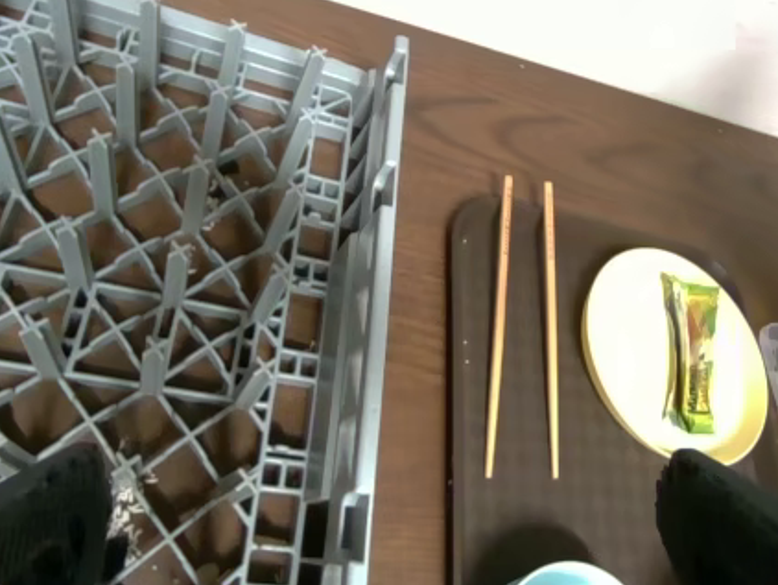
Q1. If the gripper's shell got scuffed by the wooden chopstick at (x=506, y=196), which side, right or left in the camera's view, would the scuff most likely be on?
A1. right

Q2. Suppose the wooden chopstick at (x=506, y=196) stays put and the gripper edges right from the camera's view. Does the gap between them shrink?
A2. yes

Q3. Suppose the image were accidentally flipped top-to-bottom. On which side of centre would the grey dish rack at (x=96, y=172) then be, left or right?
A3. left

